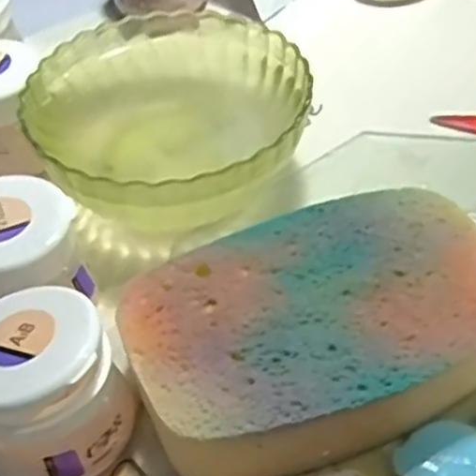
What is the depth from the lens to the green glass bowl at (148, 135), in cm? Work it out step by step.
Edges: (19, 109), (311, 109)
Physical span parallel to the image plane ≈ 13.4 cm
Apparent span = 311 - 19 = 292 px
Focal length ≈ 730 px
Distance = focal length * physical span / apparent span = 730 * 13.4 / 292 = 33.5 cm
